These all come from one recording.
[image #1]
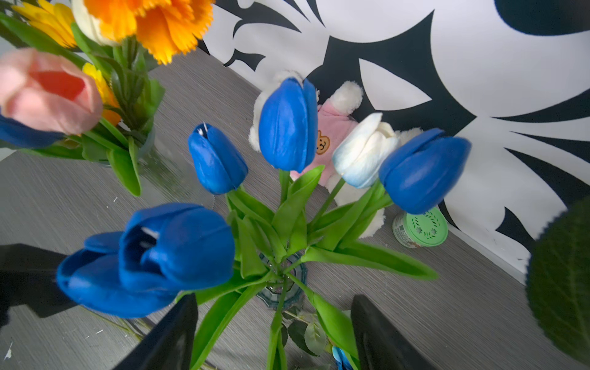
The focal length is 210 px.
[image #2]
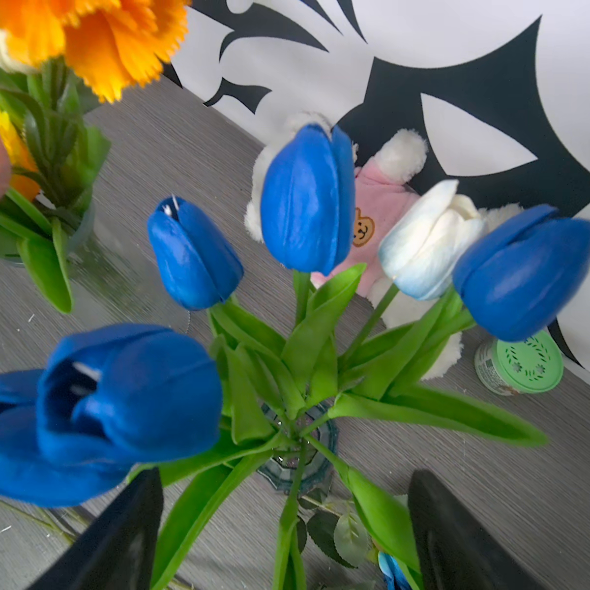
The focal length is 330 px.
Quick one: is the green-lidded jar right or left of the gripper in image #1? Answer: Right.
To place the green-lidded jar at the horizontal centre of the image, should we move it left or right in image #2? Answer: Left.
